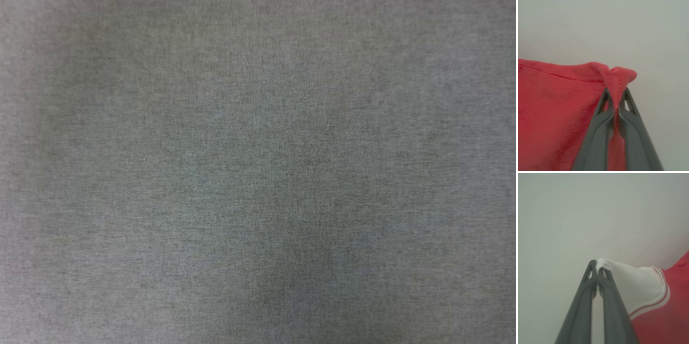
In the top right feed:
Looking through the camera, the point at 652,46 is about 8.9 inches away.
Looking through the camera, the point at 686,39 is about 8.2 inches away.
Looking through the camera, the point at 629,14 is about 8.6 inches away.
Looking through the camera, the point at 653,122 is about 11.0 inches away.
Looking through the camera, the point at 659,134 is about 11.7 inches away.
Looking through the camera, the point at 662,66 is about 9.2 inches away.
